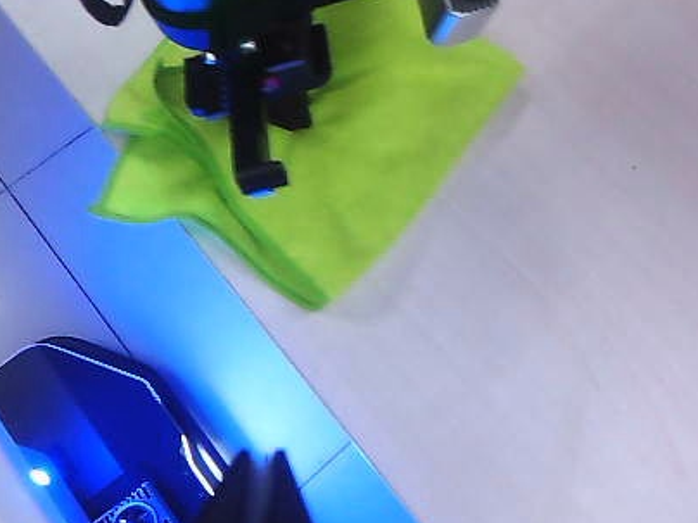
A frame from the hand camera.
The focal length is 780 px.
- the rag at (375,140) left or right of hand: Right
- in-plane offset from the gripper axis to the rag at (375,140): 0.02 m to the right, then 0.11 m down
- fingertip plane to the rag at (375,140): 0.27 m
